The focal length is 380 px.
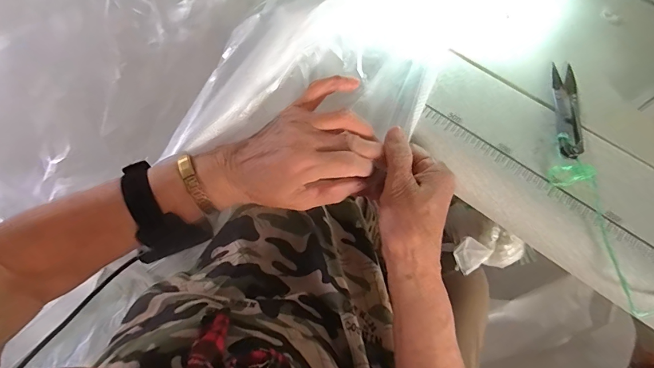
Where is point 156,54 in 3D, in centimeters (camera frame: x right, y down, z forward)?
(-17.4, -13.2, 38.4)

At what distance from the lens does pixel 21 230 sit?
278 millimetres

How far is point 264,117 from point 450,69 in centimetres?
18.0

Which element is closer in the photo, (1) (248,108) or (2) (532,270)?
(1) (248,108)

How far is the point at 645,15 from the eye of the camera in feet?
1.222

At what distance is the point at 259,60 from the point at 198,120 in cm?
7.3

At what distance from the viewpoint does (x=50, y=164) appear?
0.480m

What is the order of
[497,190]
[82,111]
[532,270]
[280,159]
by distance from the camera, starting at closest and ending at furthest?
[280,159]
[497,190]
[82,111]
[532,270]

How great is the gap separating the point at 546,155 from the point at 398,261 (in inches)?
6.41

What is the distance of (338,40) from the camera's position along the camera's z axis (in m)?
0.355

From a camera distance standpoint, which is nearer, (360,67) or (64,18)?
(360,67)

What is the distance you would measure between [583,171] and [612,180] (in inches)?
1.61

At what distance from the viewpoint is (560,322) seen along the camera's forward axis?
0.587 m

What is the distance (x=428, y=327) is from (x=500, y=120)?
191 millimetres

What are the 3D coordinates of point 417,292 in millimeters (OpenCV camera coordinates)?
(67, 80, 276)

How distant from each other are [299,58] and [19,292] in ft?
0.914

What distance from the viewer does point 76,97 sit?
442 mm

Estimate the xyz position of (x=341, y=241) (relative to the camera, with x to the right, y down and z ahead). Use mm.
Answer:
(18, 72, 472)

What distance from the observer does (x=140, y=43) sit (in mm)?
383

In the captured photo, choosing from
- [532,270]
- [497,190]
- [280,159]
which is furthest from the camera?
[532,270]

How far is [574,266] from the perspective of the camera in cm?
31.1

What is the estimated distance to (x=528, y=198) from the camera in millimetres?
311

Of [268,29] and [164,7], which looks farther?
[164,7]
